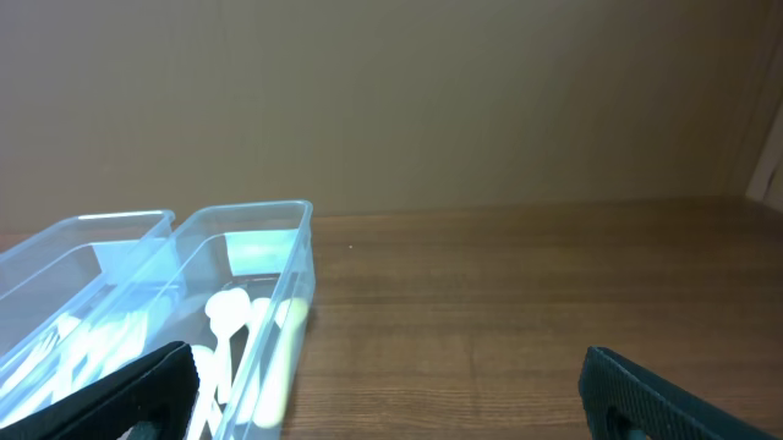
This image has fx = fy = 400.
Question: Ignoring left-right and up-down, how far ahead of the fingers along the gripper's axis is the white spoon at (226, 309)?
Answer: 10in

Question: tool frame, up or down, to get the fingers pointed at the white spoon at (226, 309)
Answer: Down

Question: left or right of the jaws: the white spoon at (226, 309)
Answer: Left

